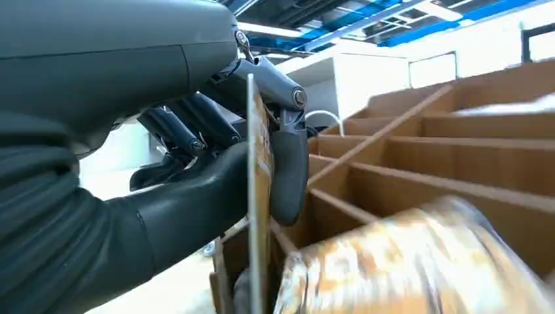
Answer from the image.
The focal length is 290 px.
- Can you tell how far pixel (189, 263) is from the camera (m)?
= 0.259
